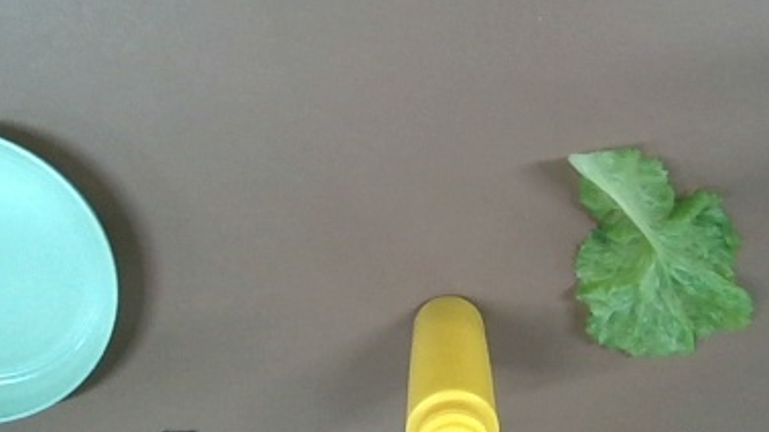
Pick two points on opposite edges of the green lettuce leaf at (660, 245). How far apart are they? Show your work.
Actual size ≈ 13.6 cm
Opposite edges: (656, 158), (667, 353)
Size in pixels = √((667 - 656)² + (353 - 158)²) = 195 px
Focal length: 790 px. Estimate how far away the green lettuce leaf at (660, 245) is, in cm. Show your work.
Distance = focal length · actual size / size in pixels = 790 · 13.6 / 195 = 55.1 cm
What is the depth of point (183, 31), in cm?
48.2
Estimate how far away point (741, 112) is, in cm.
51.2
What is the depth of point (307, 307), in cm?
52.6
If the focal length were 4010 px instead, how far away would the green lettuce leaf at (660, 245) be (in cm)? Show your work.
Distance = focal length · actual size / size in pixels = 4010 · 13.6 / 195 = 279.7 cm
